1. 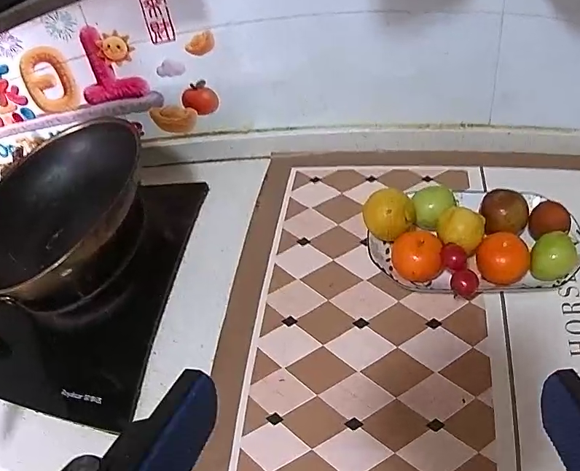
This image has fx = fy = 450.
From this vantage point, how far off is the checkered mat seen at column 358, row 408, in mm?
432 millimetres
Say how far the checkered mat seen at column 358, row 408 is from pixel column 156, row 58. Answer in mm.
560 millimetres
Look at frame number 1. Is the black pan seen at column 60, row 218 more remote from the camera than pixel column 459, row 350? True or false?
true
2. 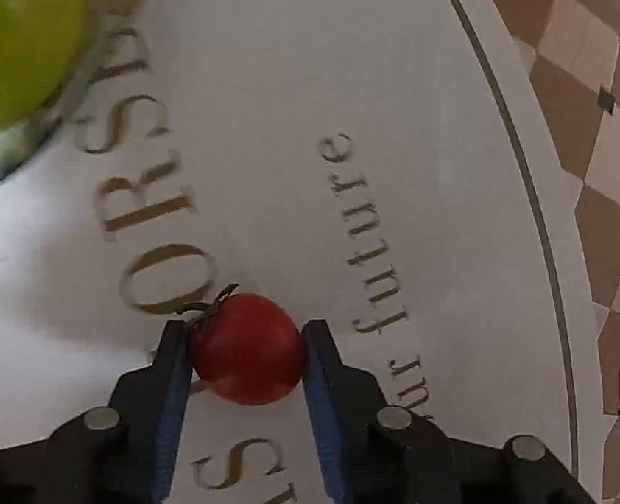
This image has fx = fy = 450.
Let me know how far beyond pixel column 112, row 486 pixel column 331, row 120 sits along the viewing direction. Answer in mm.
86 millimetres
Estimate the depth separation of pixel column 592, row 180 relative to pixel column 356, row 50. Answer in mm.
34 millimetres
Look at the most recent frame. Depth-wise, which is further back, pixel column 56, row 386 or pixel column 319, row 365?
pixel column 56, row 386
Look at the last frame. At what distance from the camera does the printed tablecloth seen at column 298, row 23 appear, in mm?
146 millimetres
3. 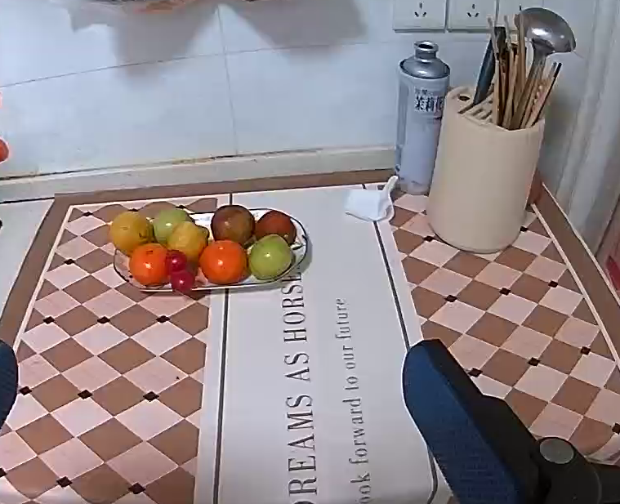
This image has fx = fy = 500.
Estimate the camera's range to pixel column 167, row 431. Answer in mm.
521 millimetres
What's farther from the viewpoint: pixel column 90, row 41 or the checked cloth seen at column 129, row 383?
pixel column 90, row 41
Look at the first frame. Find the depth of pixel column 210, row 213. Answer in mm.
667 millimetres
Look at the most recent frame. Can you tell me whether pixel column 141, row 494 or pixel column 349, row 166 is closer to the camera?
pixel column 141, row 494
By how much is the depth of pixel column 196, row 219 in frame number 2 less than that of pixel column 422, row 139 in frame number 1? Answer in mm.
514 millimetres
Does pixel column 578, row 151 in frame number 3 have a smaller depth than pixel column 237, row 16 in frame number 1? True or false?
false
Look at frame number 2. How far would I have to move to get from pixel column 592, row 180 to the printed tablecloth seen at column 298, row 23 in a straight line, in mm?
156 millimetres
